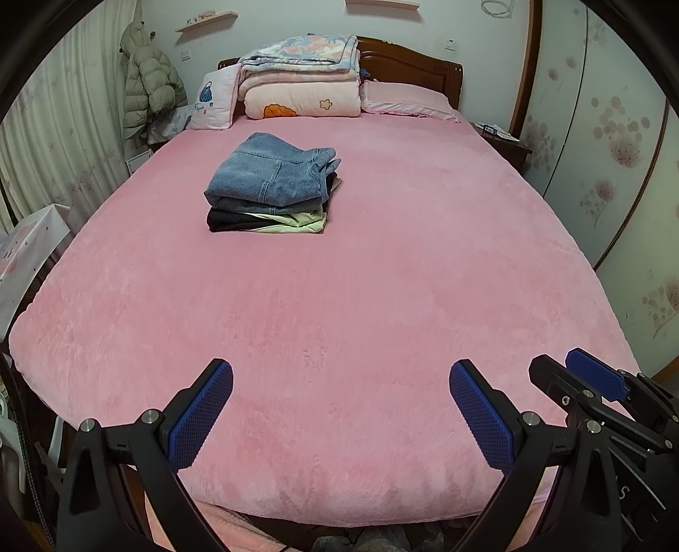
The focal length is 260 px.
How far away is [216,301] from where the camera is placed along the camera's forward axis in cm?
40.3

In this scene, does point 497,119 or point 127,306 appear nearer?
point 127,306

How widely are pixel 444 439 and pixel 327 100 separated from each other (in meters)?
1.452

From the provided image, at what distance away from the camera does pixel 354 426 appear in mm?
286

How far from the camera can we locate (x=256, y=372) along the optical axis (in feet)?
1.076

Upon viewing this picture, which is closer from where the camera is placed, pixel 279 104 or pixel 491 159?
pixel 491 159

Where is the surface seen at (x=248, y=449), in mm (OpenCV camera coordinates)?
(-109, 195, 257)

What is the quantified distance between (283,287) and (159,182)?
74.0cm

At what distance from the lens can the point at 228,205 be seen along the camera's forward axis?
0.509 meters

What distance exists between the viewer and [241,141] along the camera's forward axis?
0.947 meters

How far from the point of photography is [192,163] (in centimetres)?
81.5

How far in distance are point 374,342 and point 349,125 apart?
1109 millimetres

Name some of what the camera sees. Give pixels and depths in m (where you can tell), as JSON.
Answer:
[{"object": "flat pink pillow", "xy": [408, 100], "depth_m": 1.293}, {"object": "nightstand", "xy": [505, 145], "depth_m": 1.374}, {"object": "wooden headboard", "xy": [408, 64]}, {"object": "bed", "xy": [340, 297], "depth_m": 0.417}, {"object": "puffy jacket", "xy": [149, 85]}]

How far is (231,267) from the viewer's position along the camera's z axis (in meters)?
0.454

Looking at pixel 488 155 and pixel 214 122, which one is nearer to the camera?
pixel 488 155

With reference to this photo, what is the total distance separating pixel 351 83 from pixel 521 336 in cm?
135.9

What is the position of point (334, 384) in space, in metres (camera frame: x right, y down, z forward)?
(-0.006, 0.125, 0.323)

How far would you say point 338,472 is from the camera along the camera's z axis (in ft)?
0.810
